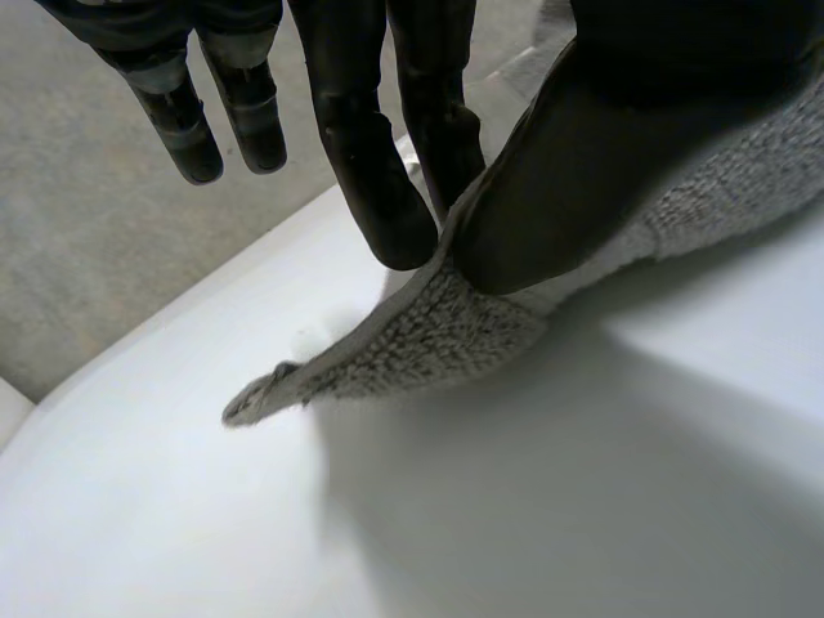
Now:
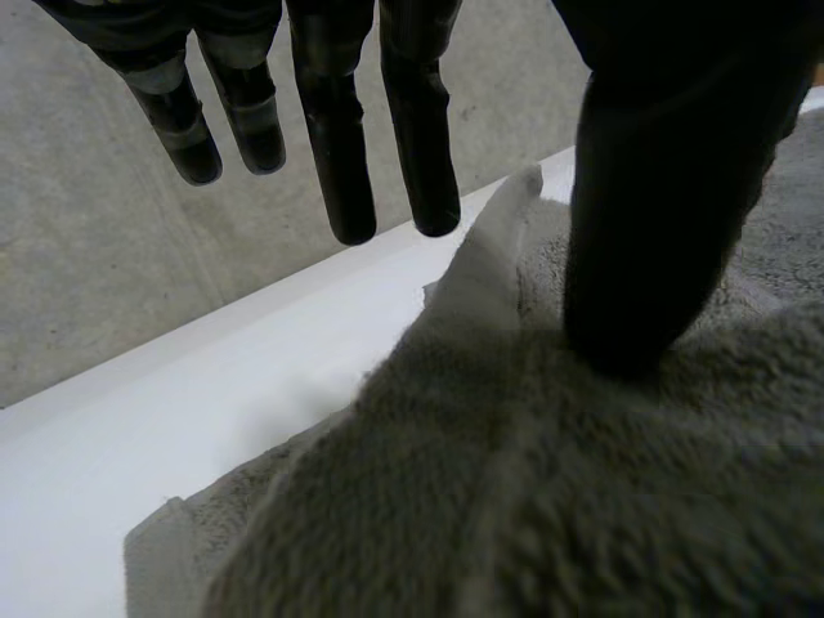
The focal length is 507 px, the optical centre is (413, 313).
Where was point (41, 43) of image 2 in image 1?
out of view
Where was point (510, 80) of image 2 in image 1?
out of view
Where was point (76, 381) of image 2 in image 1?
[322, 199]
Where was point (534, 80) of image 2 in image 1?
out of view
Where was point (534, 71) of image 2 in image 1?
out of view
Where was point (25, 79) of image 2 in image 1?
out of view
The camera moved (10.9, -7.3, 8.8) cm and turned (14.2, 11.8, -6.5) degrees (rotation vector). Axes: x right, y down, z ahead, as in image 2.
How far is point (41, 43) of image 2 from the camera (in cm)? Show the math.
In image 1: out of view, so can't triangulate
Estimated depth ≈ 47.7 cm
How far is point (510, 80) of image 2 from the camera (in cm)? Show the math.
In image 1: out of view, so can't triangulate
Estimated depth ≈ 75.0 cm
